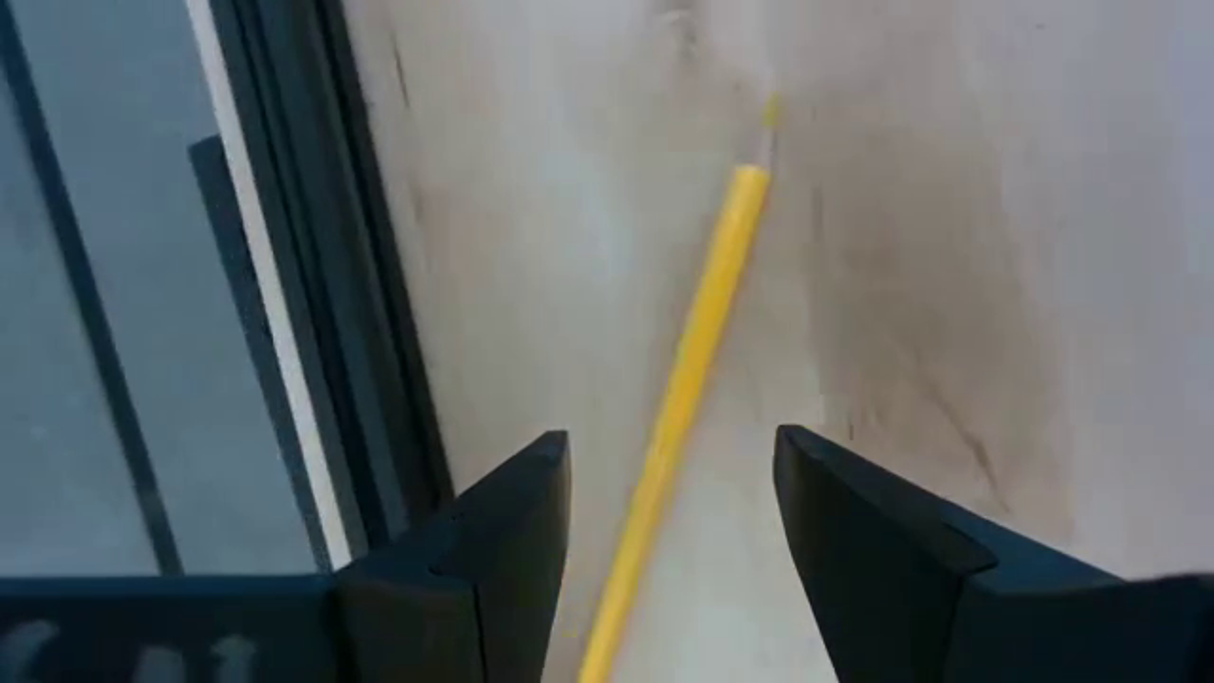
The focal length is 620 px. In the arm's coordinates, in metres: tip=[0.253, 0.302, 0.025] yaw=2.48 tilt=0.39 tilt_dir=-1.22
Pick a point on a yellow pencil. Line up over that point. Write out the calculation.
Yellow pencil: at (752, 173)
Spot straight below the gripper: (702, 417)
Error right in the image ≈ 0.010 m
Error up in the image ≈ 0.052 m
Image right, in the arm's axes = (cos(yaw), sin(yaw)) = (cos(2.48), sin(2.48)) = (-0.789, 0.614)
Image up, in the arm's axes = (-sin(yaw), cos(yaw)) = (-0.614, -0.789)
Move = error right × image right + error up × image up = 0.010 × (-0.789, 0.614) + 0.052 × (-0.614, -0.789) = (-0.040, -0.035) m
Goal = tip + move = (0.253, 0.302) + (-0.040, -0.035) = (0.213, 0.267) m
Distance to move = √((-0.040)² + (-0.035)²) = 0.053 m
Lined up before the move (within 0.02 m)? 0.053 ≥ 0.02, so no
